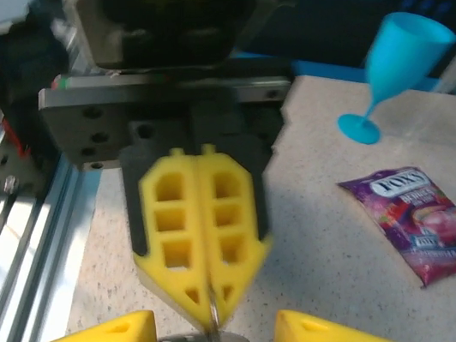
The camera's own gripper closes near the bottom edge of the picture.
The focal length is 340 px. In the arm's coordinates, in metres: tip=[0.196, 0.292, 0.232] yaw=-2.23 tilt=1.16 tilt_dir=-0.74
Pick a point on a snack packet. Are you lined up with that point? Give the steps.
Snack packet: at (438, 242)
Spot straight below the gripper: below the image
Gap right in the image: about 0.298 m
Gap up in the image: about 0.178 m
Image right, in the arm's axes = (cos(yaw), sin(yaw)) = (cos(-2.23), sin(-2.23)) = (-0.612, -0.790)
Image up, in the arm's axes = (-sin(yaw), cos(yaw)) = (0.790, -0.612)
Move = gap right * image right + gap up * image up = 0.298 * (-0.612, -0.790) + 0.178 * (0.790, -0.612) = (-0.042, -0.344) m
New position = tip + move = (0.196, 0.292) + (-0.042, -0.344) = (0.154, -0.052) m
Length of the move = sqrt((-0.042)^2 + (-0.344)^2) = 0.347 m
Lined up (within 0.02 m)? 0.347 >= 0.02, so no
